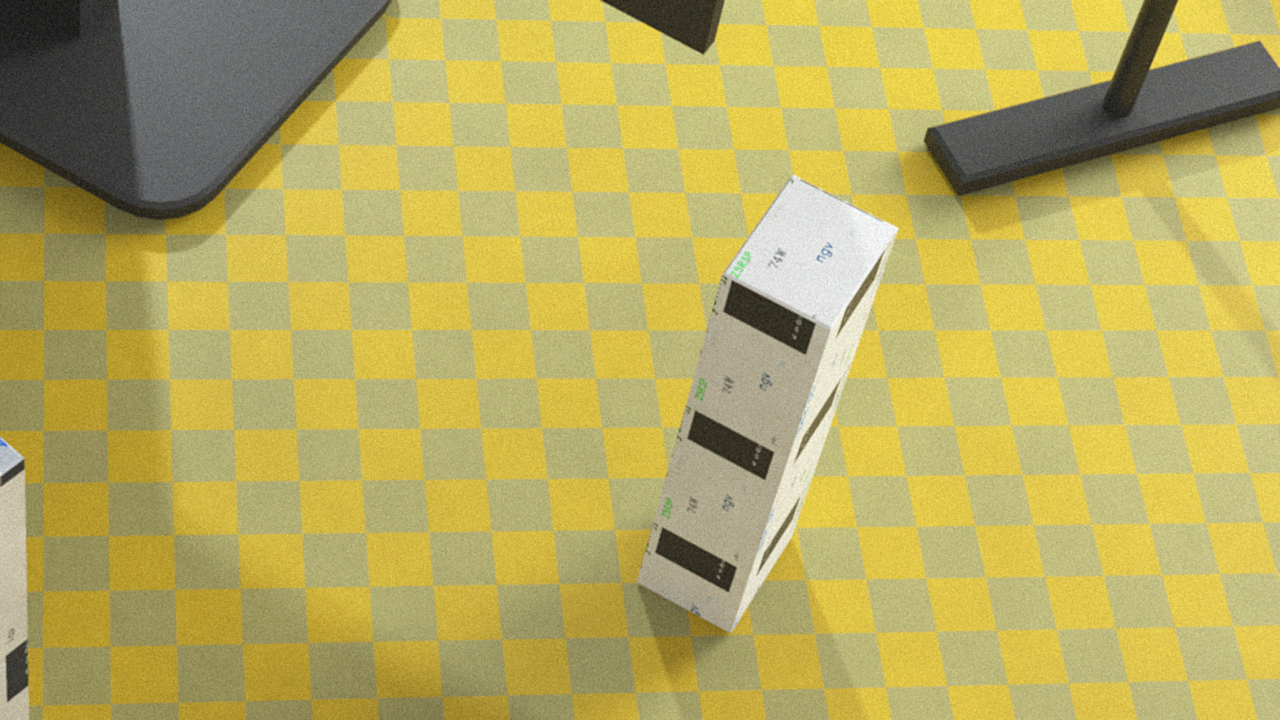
Prompt: Estimate the camera's range to the box near (763, 399).
Response: 38.4 inches

Prompt: From this vantage point, how far off is the spot at (842, 396)?
Response: 45.2 inches

Prompt: depth of the spot at (709, 526)
Response: 40.9 inches

Prompt: Please report the distance between the lens and the spot at (413, 160).
Response: 46.6 inches

Prompt: From the box near (763, 399), how far is the spot at (646, 502)?
Response: 5.5 inches

Prompt: Determine the distance from the spot at (108, 7) to the spot at (842, 396).
Response: 12.7 inches

Prompt: How much more distant than the spot at (779, 349) is the spot at (646, 502)?
Response: 5.9 inches

